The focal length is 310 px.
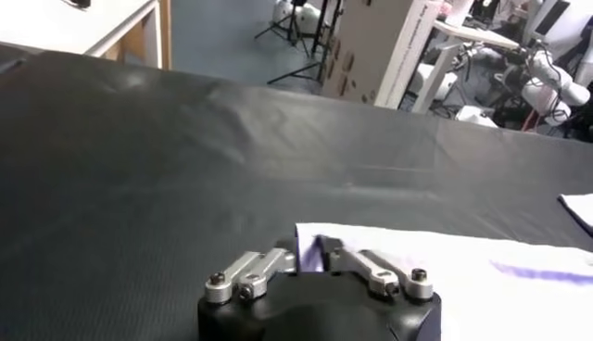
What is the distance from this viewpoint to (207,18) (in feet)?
10.332

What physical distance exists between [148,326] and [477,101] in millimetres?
3501

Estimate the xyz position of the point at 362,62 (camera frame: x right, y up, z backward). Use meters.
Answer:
(0.292, 0.484, -1.353)

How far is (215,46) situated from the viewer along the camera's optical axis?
8.574 ft

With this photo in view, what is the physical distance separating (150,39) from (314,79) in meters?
1.779

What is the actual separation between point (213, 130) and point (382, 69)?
101.6 centimetres

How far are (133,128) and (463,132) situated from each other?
44.4cm

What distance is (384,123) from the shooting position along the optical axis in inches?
16.64

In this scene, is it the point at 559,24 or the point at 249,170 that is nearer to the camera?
the point at 249,170

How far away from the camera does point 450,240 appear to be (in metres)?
0.268

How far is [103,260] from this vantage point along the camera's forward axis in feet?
0.633

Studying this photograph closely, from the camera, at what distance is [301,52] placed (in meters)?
3.012

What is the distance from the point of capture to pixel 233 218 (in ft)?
0.796

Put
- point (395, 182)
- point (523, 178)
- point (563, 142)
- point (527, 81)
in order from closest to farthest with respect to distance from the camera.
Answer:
1. point (395, 182)
2. point (523, 178)
3. point (563, 142)
4. point (527, 81)

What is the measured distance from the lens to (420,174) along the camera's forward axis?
1.145ft

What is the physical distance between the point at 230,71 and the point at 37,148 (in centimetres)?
221.1

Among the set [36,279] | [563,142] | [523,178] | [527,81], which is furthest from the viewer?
[527,81]

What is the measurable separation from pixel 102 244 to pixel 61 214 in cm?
4.1

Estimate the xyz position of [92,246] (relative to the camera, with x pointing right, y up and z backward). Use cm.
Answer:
(-13.5, -4.9, -19.9)

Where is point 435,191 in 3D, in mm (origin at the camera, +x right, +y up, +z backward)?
(152, -22, -331)

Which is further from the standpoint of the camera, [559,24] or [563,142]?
[559,24]

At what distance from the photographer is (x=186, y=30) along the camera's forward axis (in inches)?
108.82

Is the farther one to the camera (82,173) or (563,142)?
(563,142)
